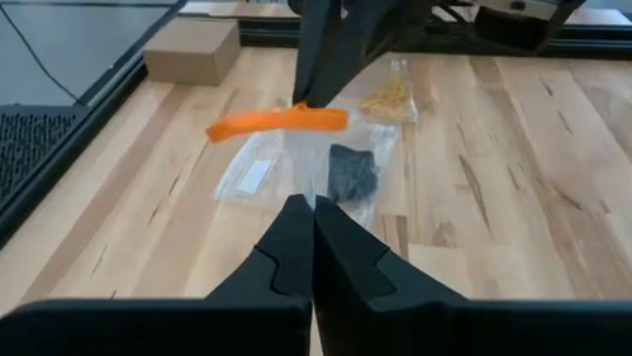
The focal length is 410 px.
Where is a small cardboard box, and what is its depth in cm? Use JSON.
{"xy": [191, 50], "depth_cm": 54.9}
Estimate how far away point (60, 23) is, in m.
2.82
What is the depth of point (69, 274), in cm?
34.7
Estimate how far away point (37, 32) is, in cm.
272.4
